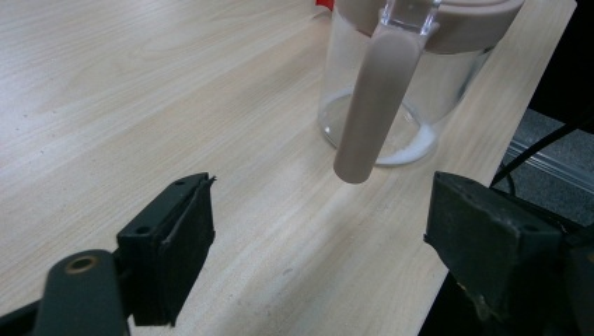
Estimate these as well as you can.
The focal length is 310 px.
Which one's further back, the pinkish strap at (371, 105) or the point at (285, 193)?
The point at (285, 193) is more distant.
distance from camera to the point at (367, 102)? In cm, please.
It's roughly 11.5 centimeters from the lens.
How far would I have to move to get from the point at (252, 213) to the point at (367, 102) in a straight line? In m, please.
About 0.083 meters, straight-line.
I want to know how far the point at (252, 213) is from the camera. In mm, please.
Somewhere near 160 millimeters.
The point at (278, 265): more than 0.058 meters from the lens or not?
Yes
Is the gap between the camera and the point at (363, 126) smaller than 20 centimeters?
Yes
